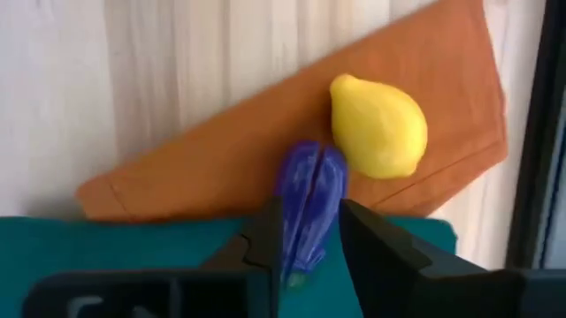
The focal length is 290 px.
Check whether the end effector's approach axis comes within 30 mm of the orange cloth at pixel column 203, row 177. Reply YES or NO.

NO

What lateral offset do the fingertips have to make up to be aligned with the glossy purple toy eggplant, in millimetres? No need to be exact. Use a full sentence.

To be in line with the glossy purple toy eggplant, the fingertips should slide 3 mm to the right.

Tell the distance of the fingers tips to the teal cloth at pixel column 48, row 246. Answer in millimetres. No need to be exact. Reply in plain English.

Distance from the fingertips to the teal cloth at pixel column 48, row 246: 102 mm.

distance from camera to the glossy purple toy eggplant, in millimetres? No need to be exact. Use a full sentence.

The glossy purple toy eggplant appears at a camera distance of 130 mm.

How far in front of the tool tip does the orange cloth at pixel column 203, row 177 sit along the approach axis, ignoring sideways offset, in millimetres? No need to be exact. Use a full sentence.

Counting only the direction the gripper points, the orange cloth at pixel column 203, row 177 is ahead of the jaw tips by 27 mm.

